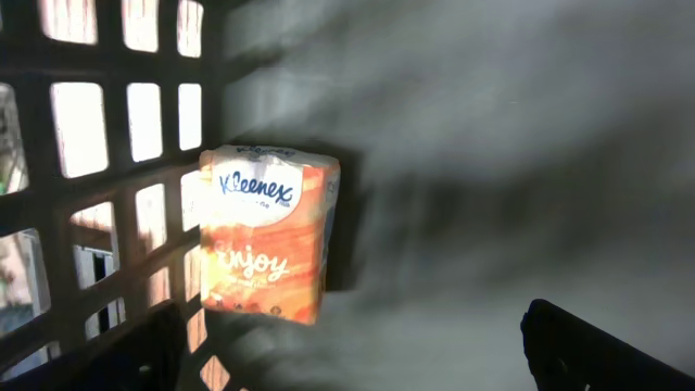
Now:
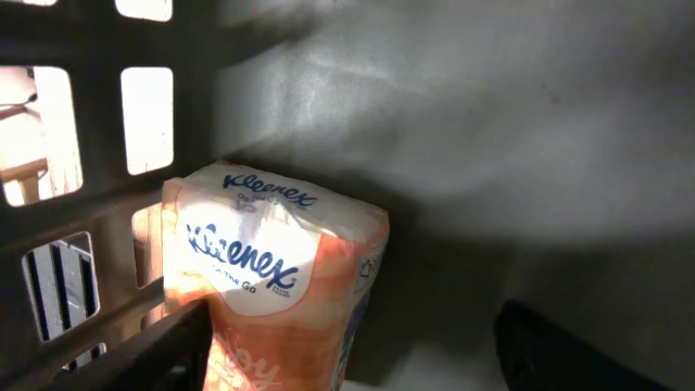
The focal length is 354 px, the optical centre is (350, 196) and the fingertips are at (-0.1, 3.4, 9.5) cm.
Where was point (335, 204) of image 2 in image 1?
[306, 155]
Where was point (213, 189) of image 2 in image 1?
[233, 153]
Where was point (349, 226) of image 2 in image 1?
[318, 161]
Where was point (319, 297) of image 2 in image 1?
[307, 202]
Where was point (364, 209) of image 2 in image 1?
[323, 156]
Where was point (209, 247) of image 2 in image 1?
[236, 186]
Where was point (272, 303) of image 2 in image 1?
[279, 213]
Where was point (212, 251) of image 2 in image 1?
[238, 188]
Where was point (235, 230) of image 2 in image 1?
[252, 173]
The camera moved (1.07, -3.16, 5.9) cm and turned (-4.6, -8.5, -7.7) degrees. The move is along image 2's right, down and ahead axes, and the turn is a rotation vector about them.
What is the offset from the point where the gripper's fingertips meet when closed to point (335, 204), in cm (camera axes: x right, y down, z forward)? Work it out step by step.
Same point in image 1: (306, 155)
Lens distortion: small
Without the rotation = (306, 155) rotated by (4.6, 8.5, 7.7) degrees = (366, 124)
Disparity in y = 124 - 204 = -80 px
Pixels from centre = 124 - 196 = -72 px
Depth = (focal length * move down - pixels from centre * move ahead) / disparity = (354 * (-3.16) - (-72) * 5.9) / (-80) = (-1118.64 - (-424.8)) / (-80) = -693.84 / (-80) = 8.7 cm
Right of the camera = (x - centre x) * depth / focal length = (335 - 350) * 8.7 / 354 = -0.4 cm
Down from the camera = (y - centre y) * depth / focal length = (204 - 196) * 8.7 / 354 = 0.2 cm
Offset = (right, down, depth) - fingertips = (-0.4, 0.2, 8.7) - (-0.1, 3.4, 9.5) = (-0.3, -3.2, -0.8) cm
Between the fingers? no
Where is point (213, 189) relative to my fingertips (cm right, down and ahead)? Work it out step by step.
Same point in image 1: (233, 153)
Lens distortion: small
Without the rotation = (233, 153) rotated by (4.6, 8.5, 7.7) degrees = (296, 114)
Disparity in x = 296 - 213 = 83 px
Pixels from centre = 296 - 350 = -54 px
Depth = (focal length * move right - pixels from centre * move ahead) / disparity = (354 * 1.07 - (-54) * 5.9) / 83 = (378.78 - (-318.6)) / 83 = 697.38 / 83 = 8.4 cm
Right of the camera = (x - centre x) * depth / focal length = (213 - 350) * 8.4 / 354 = -3.3 cm
Down from the camera = (y - centre y) * depth / focal length = (189 - 196) * 8.4 / 354 = -0.2 cm
Offset = (right, down, depth) - fingertips = (-3.3, -0.2, 8.4) - (-0.1, 3.4, 9.5) = (-3.2, -3.6, -1.1) cm
Between the fingers? no
